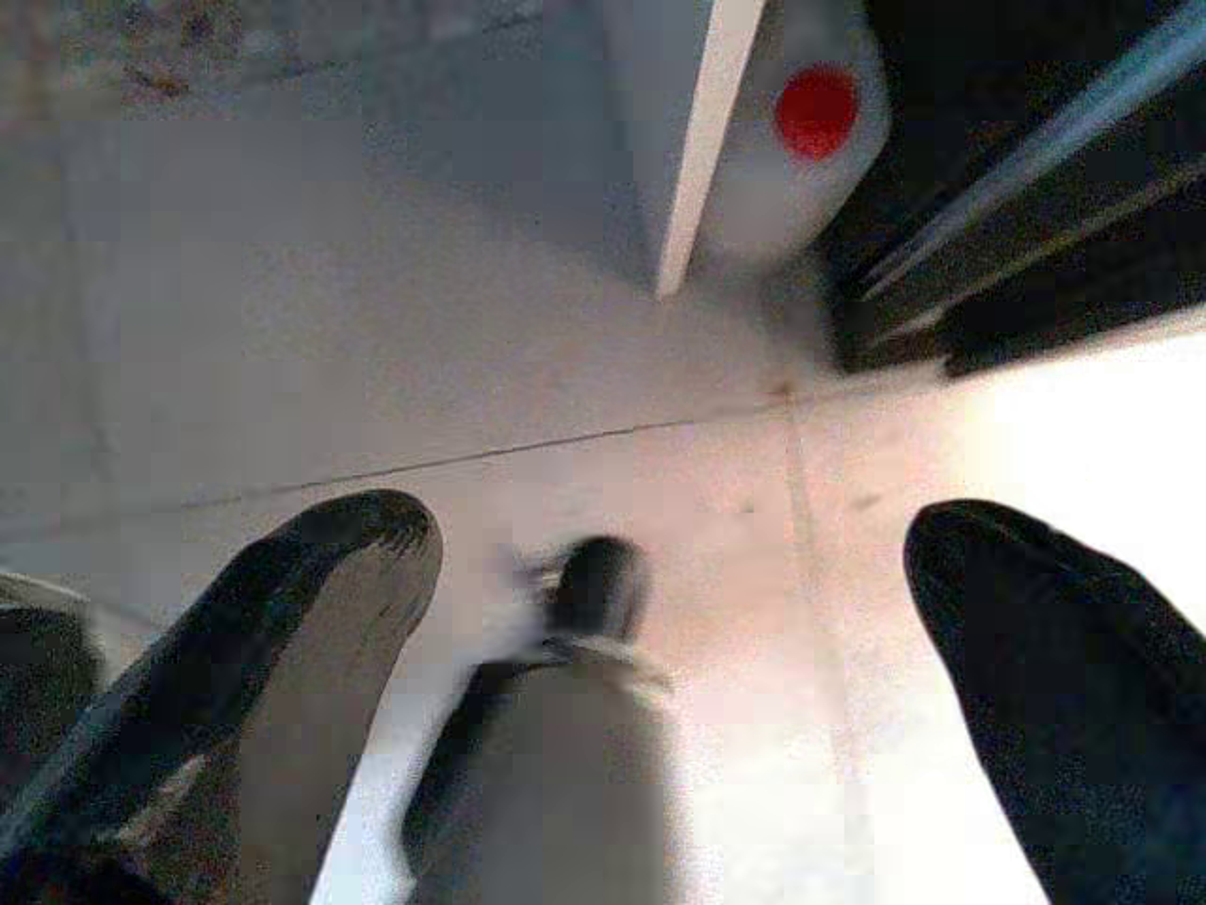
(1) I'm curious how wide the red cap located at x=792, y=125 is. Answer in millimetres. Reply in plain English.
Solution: The width across the red cap located at x=792, y=125 works out to 46 mm.
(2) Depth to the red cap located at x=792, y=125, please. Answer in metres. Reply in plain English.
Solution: Along the camera's viewing axis, the red cap located at x=792, y=125 is 0.440 m out.
